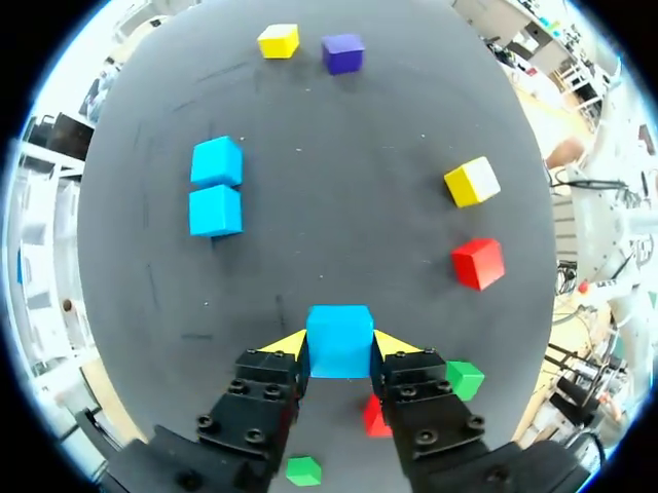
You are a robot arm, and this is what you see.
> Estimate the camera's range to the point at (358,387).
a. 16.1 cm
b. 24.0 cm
a. 16.1 cm
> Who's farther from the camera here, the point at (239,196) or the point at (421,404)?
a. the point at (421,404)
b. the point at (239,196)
b. the point at (239,196)
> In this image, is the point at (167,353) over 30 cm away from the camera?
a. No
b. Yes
a. No
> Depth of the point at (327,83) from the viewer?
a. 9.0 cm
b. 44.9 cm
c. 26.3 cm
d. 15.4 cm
d. 15.4 cm
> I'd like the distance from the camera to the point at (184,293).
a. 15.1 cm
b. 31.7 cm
a. 15.1 cm
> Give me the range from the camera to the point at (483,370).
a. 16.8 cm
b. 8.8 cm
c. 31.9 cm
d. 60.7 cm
a. 16.8 cm
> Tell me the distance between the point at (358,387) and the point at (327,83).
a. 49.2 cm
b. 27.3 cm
b. 27.3 cm
